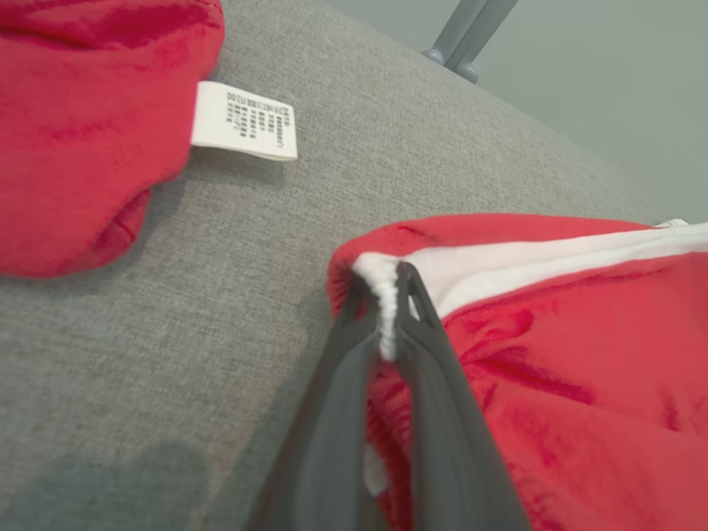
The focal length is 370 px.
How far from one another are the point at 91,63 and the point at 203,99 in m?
0.029

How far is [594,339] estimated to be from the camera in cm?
15.3

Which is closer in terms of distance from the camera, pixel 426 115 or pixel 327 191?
pixel 327 191

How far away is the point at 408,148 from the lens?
6.85 inches

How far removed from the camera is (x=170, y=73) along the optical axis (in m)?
0.112

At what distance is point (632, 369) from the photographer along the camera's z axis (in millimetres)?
154

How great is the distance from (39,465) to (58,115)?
0.266 ft

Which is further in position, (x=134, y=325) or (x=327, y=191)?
(x=327, y=191)

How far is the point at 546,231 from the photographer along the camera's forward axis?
167 millimetres

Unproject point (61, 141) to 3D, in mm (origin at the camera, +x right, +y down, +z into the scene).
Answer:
(-69, -29, 86)

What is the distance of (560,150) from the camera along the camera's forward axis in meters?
0.255

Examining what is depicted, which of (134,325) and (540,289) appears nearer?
(134,325)

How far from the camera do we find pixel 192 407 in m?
0.094

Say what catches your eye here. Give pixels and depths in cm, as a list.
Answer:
- garment (602, 369): 14.5 cm

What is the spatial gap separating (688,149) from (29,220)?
0.872 meters

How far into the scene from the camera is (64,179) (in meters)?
0.082

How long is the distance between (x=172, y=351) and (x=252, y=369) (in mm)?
21

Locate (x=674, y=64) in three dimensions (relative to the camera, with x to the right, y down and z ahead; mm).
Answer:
(475, -297, 489)
